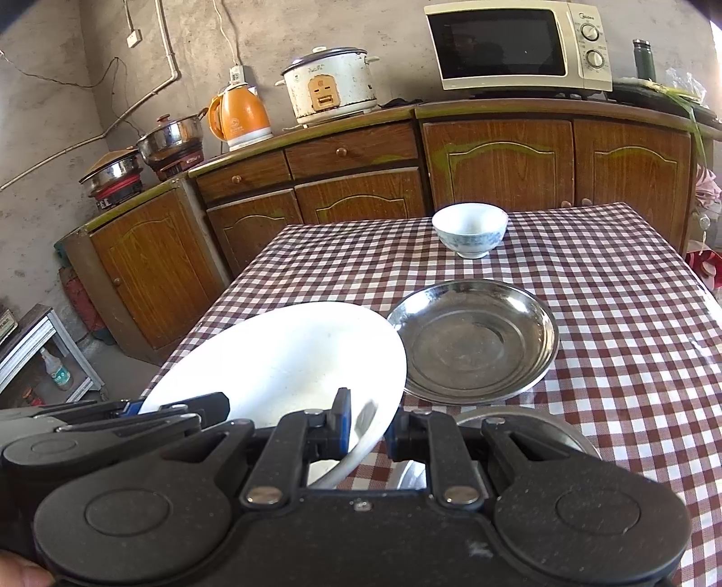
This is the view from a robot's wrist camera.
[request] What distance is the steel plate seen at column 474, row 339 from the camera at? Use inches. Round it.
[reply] 15 in
